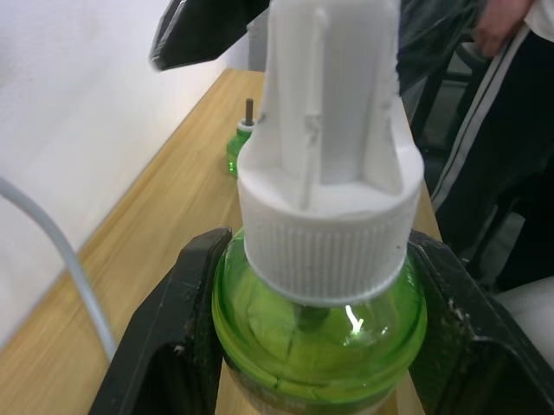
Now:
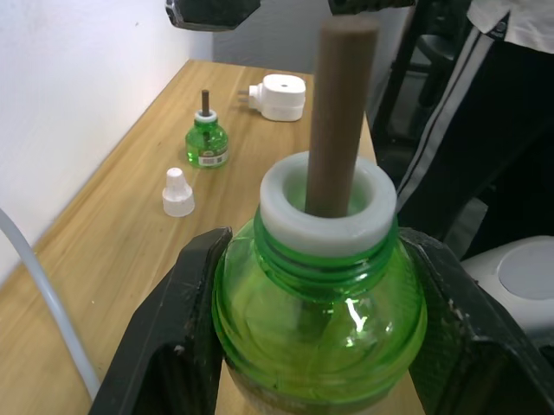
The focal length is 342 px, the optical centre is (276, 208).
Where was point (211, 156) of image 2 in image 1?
hidden
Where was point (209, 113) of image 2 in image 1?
[251, 122]
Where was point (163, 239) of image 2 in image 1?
hidden
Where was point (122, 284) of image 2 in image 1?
hidden
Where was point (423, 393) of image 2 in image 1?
on the gripper
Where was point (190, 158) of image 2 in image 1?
[231, 168]
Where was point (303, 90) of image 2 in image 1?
hidden
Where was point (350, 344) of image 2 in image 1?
moved
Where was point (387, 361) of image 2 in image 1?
on the gripper
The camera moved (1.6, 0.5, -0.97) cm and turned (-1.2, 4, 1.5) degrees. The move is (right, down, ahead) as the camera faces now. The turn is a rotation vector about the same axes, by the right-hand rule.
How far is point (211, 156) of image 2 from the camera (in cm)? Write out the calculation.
Match in image 1: hidden, so can't triangulate
Depth by eye ~ 31.7 cm
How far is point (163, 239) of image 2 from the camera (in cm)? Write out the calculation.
Match in image 1: hidden, so can't triangulate
Depth by eye ~ 25.8 cm
